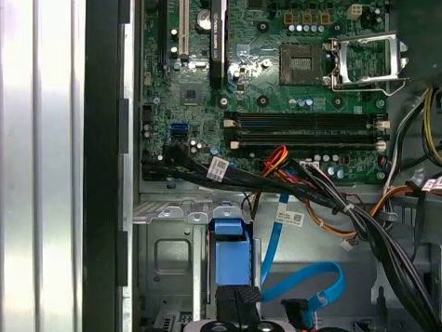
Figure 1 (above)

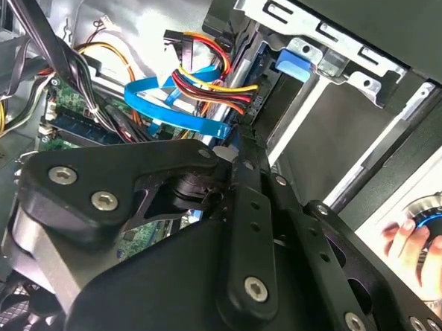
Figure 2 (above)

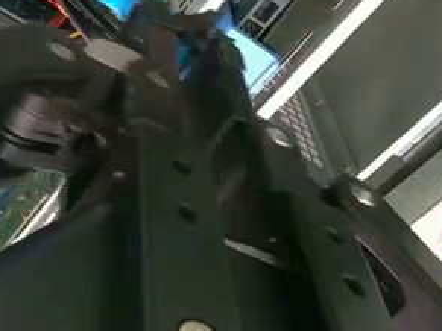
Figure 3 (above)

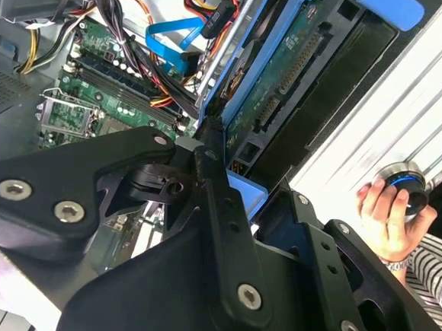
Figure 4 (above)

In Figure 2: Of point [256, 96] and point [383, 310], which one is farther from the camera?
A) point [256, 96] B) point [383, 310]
A
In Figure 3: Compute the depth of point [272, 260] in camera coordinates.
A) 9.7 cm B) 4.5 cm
A
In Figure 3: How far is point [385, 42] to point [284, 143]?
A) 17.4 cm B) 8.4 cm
A
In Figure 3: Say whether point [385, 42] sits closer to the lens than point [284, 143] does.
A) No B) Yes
A
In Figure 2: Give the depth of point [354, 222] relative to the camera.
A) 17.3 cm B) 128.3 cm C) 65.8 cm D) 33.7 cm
A
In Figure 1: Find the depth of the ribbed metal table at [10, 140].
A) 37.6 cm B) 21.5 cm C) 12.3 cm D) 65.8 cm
A
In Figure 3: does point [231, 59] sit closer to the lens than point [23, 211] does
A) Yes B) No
A
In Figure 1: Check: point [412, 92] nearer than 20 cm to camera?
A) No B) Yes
A
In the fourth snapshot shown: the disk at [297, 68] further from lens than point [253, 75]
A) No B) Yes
A
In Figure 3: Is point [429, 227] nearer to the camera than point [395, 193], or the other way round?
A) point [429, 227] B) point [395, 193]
B
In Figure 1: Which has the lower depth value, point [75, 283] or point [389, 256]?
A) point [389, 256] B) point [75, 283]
A
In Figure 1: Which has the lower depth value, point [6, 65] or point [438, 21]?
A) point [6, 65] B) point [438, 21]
B
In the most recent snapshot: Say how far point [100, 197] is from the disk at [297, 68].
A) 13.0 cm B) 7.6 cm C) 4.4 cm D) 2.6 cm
B
